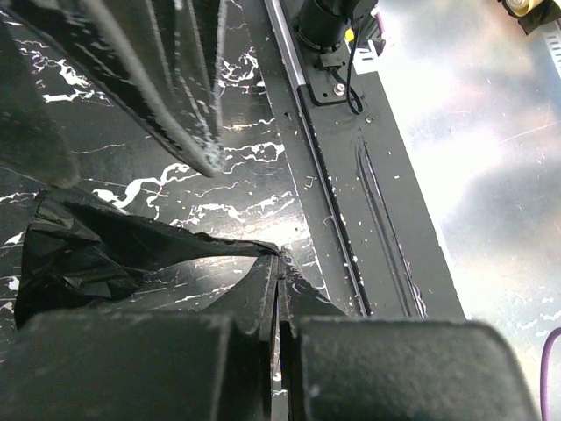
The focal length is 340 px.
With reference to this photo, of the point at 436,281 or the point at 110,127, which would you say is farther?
the point at 436,281

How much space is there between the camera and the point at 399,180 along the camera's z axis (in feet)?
1.420

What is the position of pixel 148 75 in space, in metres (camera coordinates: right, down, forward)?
(-0.034, -0.036, 0.088)

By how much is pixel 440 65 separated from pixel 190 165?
50.5cm

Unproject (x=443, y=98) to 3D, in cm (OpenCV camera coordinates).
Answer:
(23.2, -16.5, 48.6)

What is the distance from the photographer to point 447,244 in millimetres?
433

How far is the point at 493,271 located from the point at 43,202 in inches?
20.75

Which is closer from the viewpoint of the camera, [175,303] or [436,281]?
[175,303]

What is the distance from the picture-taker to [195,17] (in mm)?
107

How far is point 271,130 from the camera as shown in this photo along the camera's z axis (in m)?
0.406

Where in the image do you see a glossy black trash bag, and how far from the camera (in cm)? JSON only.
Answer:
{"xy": [97, 254], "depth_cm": 32.6}

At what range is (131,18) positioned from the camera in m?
0.082

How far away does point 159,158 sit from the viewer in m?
0.365

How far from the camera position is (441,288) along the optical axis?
415 mm

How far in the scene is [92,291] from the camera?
321 millimetres

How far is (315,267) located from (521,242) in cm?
30.6

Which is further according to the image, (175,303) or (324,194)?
(324,194)

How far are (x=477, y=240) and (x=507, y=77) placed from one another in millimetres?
279
